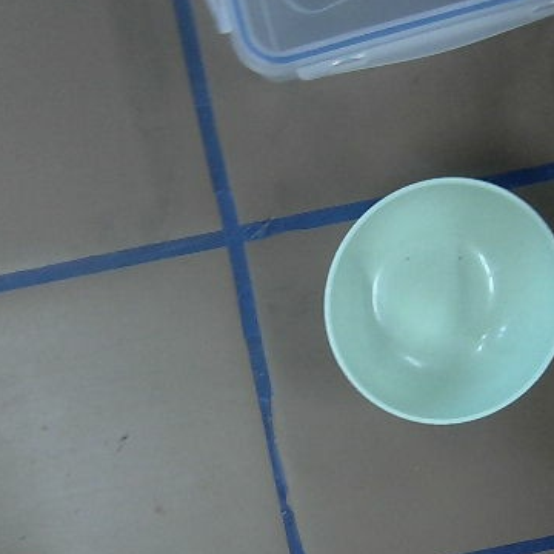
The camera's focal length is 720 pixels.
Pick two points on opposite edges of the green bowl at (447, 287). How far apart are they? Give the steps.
Real size ≈ 13.6 cm
Opposite edges: (447, 177), (447, 423)
Apparent size = 423 - 177 = 246 px
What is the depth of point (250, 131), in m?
0.425
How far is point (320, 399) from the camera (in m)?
0.459
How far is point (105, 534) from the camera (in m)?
0.469
